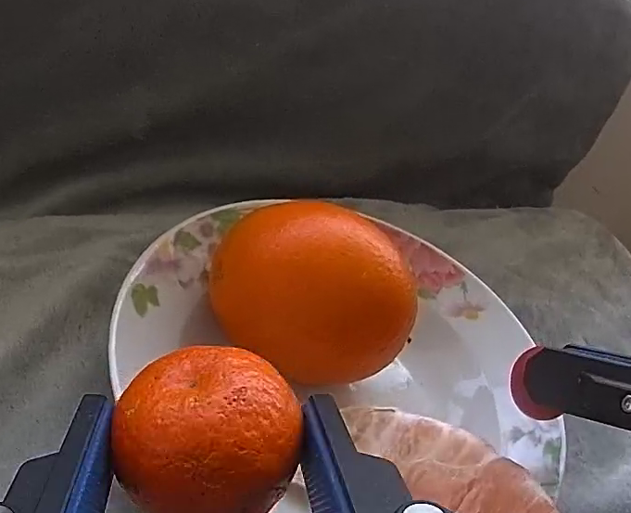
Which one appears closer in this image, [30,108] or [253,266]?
[253,266]

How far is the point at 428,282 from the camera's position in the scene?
0.867 ft

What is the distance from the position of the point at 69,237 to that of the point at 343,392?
0.446ft

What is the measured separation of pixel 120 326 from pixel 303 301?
60 mm

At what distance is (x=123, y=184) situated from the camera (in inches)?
11.03

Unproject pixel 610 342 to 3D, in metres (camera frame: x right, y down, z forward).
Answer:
(0.190, 0.052, 0.325)

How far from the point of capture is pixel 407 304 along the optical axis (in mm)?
203

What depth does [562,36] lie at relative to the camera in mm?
351

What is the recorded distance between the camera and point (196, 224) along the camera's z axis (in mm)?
225

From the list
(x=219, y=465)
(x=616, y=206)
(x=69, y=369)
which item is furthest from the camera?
(x=616, y=206)

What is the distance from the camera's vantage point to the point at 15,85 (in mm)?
224

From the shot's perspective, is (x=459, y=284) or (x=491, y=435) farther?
(x=459, y=284)

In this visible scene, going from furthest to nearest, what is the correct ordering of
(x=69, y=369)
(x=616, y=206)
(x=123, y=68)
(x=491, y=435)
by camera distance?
(x=616, y=206) → (x=123, y=68) → (x=491, y=435) → (x=69, y=369)

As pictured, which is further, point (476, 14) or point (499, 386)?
point (476, 14)

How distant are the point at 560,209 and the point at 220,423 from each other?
417 millimetres

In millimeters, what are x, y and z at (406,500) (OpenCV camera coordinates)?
(16, 39, 86)

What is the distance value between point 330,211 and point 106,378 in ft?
0.327

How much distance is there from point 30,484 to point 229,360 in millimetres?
47

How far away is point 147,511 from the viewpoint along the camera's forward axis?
10.1cm

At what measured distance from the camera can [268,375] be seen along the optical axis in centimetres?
11.4

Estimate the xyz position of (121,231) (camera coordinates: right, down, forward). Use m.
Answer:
(-0.088, -0.012, 0.249)

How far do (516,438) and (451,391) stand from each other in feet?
0.122

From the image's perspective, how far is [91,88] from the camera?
0.799 feet
